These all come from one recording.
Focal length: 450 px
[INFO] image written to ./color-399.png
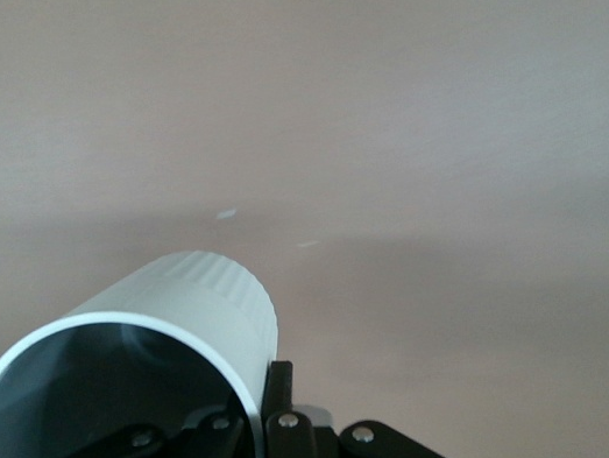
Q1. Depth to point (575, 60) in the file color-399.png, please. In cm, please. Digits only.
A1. 31.8

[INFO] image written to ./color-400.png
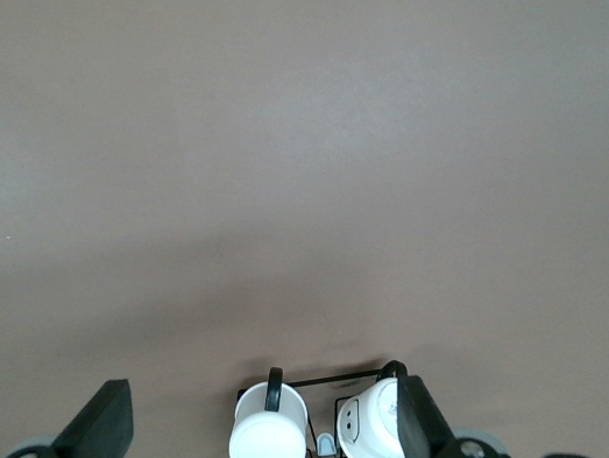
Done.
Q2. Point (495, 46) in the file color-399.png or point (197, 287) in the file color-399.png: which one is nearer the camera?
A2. point (197, 287) in the file color-399.png

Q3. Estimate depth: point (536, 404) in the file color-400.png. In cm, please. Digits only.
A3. 67.6

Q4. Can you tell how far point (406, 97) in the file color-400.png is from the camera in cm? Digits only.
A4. 60.2

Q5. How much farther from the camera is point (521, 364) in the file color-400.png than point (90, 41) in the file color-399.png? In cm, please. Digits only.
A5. 33.9

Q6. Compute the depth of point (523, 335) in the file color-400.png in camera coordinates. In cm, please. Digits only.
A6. 65.9

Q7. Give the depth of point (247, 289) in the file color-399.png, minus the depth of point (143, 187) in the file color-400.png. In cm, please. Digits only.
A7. -38.7

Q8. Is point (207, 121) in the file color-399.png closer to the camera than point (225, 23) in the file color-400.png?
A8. Yes

